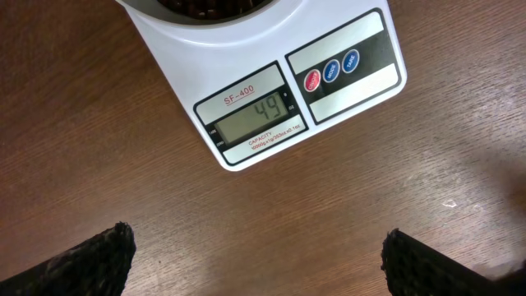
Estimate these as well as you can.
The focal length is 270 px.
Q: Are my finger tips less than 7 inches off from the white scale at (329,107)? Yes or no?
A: yes
